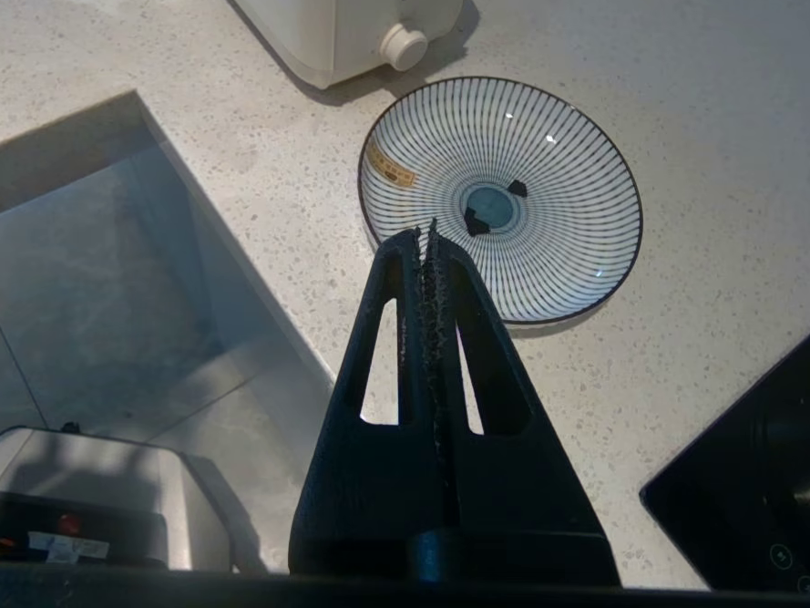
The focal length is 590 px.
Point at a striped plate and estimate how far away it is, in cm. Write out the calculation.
Location: (569, 252)
Opposite edges: (374, 122), (633, 265)
Span in the image = √((633 − 374)² + (265 − 122)²) = 296 px
Actual span ≈ 18.6 cm
Distance from the camera = focal length × actual span / span in the image = 590 × 18.6 / 296 = 37.1 cm
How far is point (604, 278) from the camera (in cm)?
36.6
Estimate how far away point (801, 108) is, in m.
0.482
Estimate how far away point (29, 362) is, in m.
1.149
